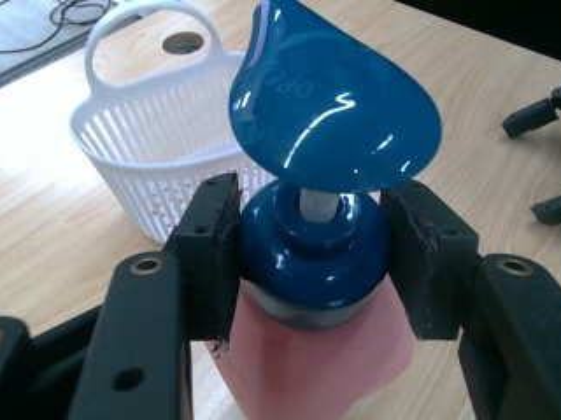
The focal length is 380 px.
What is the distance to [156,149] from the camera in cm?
30.2

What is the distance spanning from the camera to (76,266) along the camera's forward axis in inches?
11.08

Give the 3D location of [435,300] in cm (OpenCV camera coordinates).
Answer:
(3.2, 1.9, 7.8)

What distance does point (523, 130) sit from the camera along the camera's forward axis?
339 millimetres

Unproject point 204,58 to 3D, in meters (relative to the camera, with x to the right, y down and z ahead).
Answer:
(-0.053, -0.105, 0.264)

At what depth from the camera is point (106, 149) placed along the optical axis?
27.1 centimetres

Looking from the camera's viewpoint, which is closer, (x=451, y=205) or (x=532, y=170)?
(x=451, y=205)

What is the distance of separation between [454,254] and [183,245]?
0.054 m

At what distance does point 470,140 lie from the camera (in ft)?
1.150

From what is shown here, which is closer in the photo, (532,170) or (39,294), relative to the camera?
(39,294)

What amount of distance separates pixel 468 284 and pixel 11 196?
363mm

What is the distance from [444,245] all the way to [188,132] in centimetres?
26.5

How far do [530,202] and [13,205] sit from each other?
42.8 centimetres

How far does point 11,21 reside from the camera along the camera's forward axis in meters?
1.716

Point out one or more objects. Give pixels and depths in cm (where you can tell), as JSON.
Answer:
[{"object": "pump bottle", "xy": [312, 349]}, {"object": "white slotted basket", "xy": [146, 149], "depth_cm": 29.6}]

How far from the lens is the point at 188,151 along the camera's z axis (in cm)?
31.8

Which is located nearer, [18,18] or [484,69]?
[484,69]

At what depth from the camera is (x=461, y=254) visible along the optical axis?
75mm
